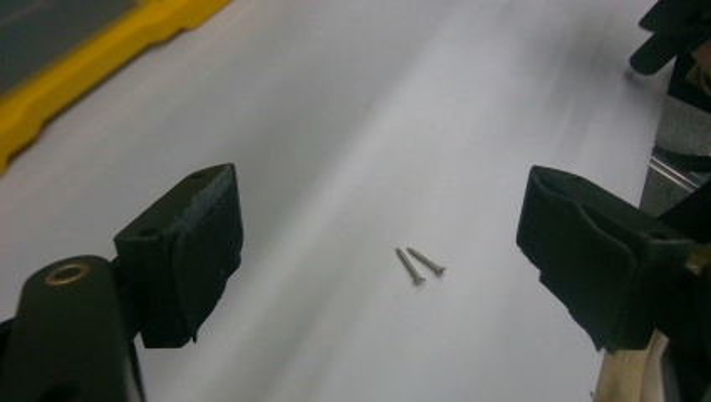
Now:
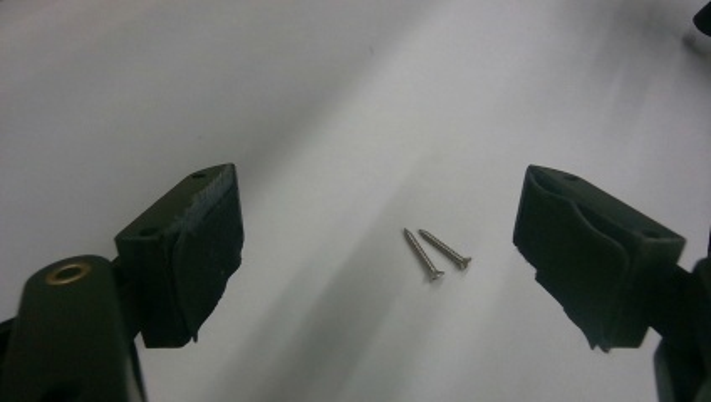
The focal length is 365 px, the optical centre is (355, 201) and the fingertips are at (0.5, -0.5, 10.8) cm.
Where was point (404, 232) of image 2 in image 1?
[396, 250]
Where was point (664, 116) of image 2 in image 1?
[604, 142]
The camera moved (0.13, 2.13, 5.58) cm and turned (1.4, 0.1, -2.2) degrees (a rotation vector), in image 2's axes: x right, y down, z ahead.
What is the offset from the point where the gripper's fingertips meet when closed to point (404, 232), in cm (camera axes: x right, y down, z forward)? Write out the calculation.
Same point in image 1: (396, 250)
Lens distortion: small
Without the rotation = (396, 250) rotated by (-1.4, -0.1, 2.2) degrees = (393, 261)
Disparity in y = 261 - 232 = 29 px
Pixels from centre = 261 - 201 = 60 px
Depth = (focal length × move down - pixels from centre × move ahead) / disparity = (365 × 2.13 - 60 × 5.58) / 29 = (777.45 - 334.8) / 29 = 442.65 / 29 = 15.3 cm
Right of the camera = (x - centre x) × depth / focal length = (404 - 355) × 15.3 / 365 = 2.1 cm
Down from the camera = (y - centre y) × depth / focal length = (232 - 201) × 15.3 / 365 = 1.3 cm
Offset = (right, down, depth) - fingertips = (2.1, 1.3, 15.3) - (0.5, -0.5, 10.8) = (1.6, 1.8, 4.5) cm
Between the fingers? no
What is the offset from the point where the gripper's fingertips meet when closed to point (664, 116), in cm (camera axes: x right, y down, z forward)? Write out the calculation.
Same point in image 1: (604, 142)
Lens distortion: small
Without the rotation = (604, 142) rotated by (-1.4, -0.1, 2.2) degrees = (604, 161)
Disparity in x = 604 - 664 = -60 px
Pixels from centre = 604 - 355 = 249 px
Depth = (focal length × move right - pixels from centre × move ahead) / disparity = (365 × 0.13 - 249 × 5.58) / (-60) = (47.45 - 1389.42) / (-60) = -1341.97 / (-60) = 22.4 cm
Right of the camera ≈ 19.2 cm
Down from the camera ≈ -5.3 cm
Offset = (right, down, depth) - fingertips = (19.2, -5.3, 22.4) - (0.5, -0.5, 10.8) = (18.7, -4.8, 11.6) cm
Between the fingers? no
